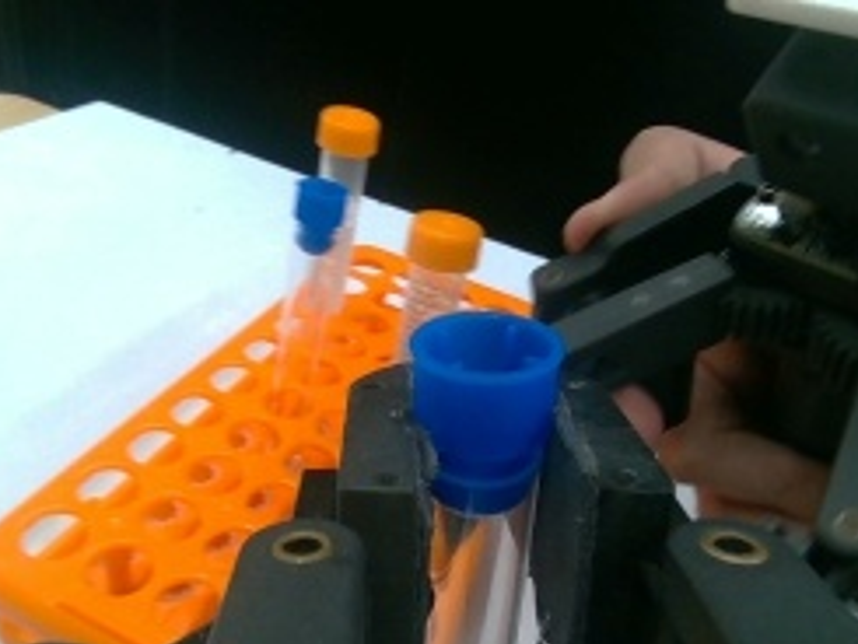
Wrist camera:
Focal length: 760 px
Question: I want to know how far the blue cap at <488, 355> is from the camera.
Answer: The scene depth at the blue cap at <488, 355> is 0.100 metres.

Question: Could you tell me the width of the blue cap at <488, 355>?
Answer: The blue cap at <488, 355> is approximately 0.017 metres in width.

Question: length the blue cap at <488, 355> please
Answer: A ruler laid along the blue cap at <488, 355> would read about 0.026 metres.

Question: Distance of the blue cap at <488, 355> relative to the orange rack at <99, 568>?
Answer: The segment joining the orange rack at <99, 568> and the blue cap at <488, 355> has a length of 0.150 metres.

